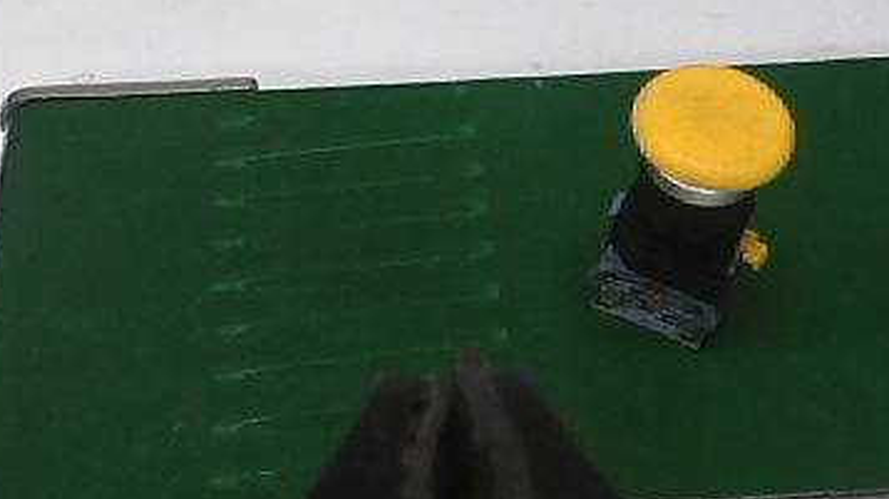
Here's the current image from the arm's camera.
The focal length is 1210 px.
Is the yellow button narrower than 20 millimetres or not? No
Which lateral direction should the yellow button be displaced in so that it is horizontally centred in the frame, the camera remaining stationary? Left
